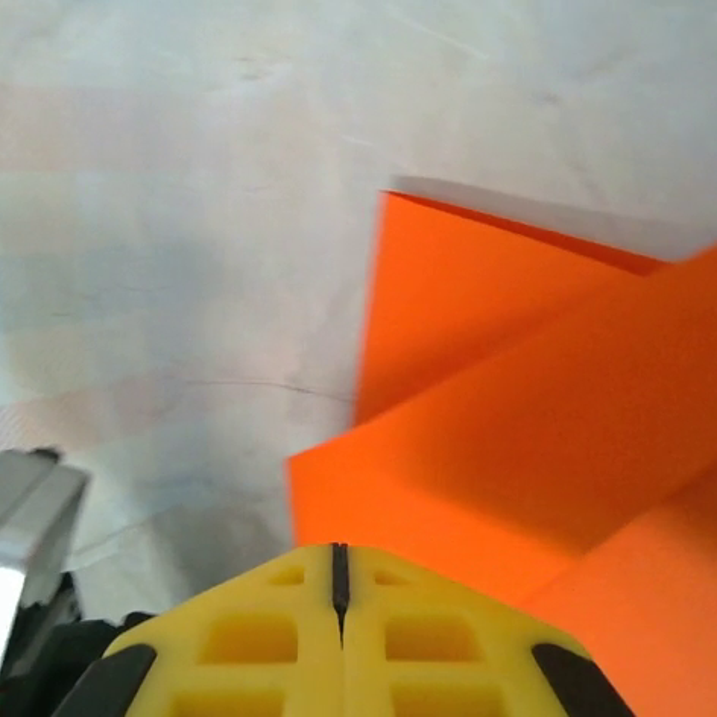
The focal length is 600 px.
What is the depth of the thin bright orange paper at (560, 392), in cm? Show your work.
Real size ≈ 5.3 cm
Opposite edges: (541, 585), (575, 256)
Size in the image = √((575 - 541)² + (585 - 256)²) = 331 px
Distance = focal length × real size / size in the image = 600 × 5.3 / 331 = 9.6 cm
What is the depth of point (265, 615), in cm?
7.1
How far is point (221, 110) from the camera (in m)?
0.162
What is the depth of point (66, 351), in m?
0.295
